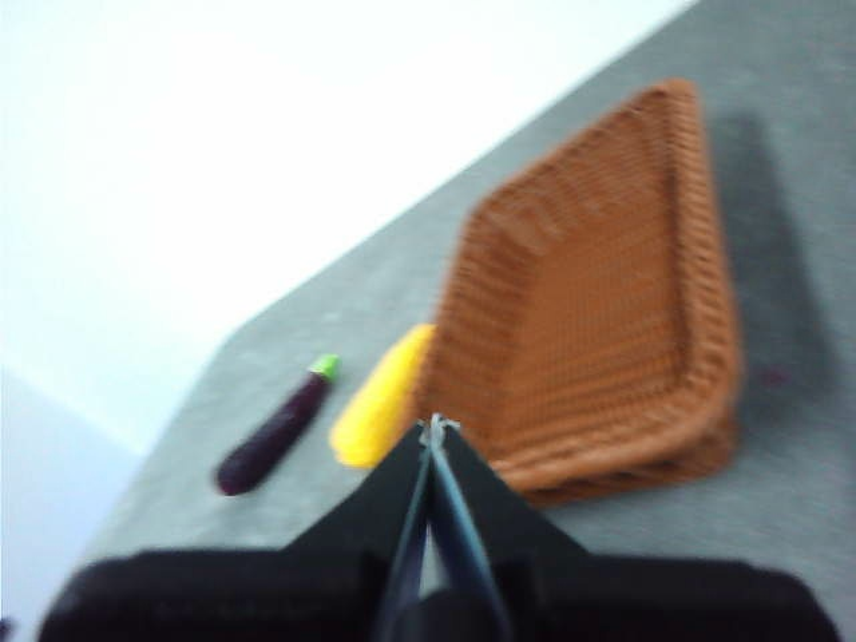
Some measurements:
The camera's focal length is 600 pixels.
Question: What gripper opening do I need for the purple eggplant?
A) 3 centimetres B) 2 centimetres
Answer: A)

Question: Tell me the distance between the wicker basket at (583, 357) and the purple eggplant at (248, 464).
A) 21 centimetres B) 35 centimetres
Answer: B)

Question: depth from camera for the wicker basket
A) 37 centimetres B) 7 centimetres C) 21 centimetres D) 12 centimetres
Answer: A)

